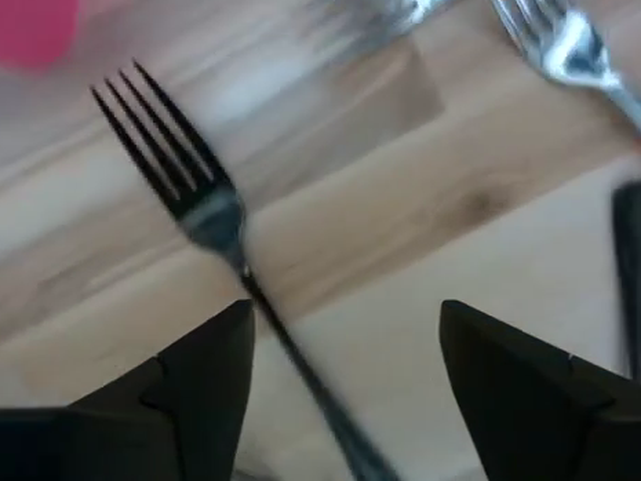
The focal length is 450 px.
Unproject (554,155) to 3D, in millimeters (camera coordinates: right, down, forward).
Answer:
(86, -31, 166)

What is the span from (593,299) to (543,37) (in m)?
0.099

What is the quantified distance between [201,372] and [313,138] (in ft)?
0.365

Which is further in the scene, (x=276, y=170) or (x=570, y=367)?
(x=276, y=170)

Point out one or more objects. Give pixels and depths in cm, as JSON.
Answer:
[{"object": "orange-handled fork", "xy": [612, 93], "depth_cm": 16.3}, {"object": "dark fork", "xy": [203, 208], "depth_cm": 16.3}]

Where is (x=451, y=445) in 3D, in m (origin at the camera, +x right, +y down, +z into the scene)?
(0.051, 0.081, 0.176)

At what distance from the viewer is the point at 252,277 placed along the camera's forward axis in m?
0.167

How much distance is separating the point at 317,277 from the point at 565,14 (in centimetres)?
12.9

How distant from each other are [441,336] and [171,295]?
0.104 meters

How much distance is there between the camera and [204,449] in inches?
2.75

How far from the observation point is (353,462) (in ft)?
0.573

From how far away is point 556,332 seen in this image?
173 mm

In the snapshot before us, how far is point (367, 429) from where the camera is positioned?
174 mm

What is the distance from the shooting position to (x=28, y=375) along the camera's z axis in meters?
0.167

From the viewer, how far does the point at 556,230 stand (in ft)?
0.555

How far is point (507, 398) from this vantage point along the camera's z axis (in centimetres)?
7.7

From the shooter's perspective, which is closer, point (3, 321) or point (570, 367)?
point (570, 367)
